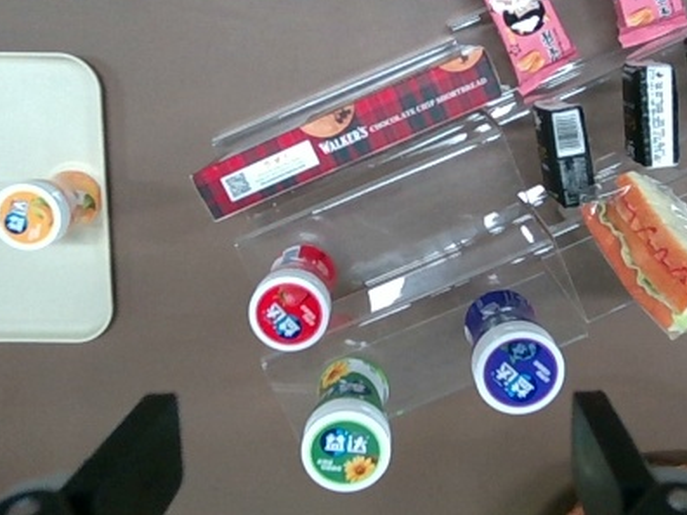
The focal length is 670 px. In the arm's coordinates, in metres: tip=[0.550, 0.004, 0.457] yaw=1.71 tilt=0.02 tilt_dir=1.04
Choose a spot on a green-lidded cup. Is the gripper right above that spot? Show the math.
Green-lidded cup: pixel (346, 436)
Spot straight below the gripper: (405, 156)
Gap right in the picture ≈ -0.037 m
Gap up in the picture ≈ -0.141 m
Picture right, in the arm's axes = (cos(yaw), sin(yaw)) = (cos(1.71), sin(1.71)) = (-0.139, 0.990)
Picture up, in the arm's axes = (-sin(yaw), cos(yaw)) = (-0.990, -0.139)
Move = gap right × picture right + gap up × picture up = -0.037 × (-0.139, 0.990) + (-0.141) × (-0.990, -0.139) = (0.145, -0.017) m
New position = tip + move = (0.550, 0.004) + (0.145, -0.017) = (0.695, -0.013) m
Distance to move = √(0.145² + (-0.017)²) = 0.146 m
Lined up (within 0.02 m)? 0.146 ≥ 0.02, so no
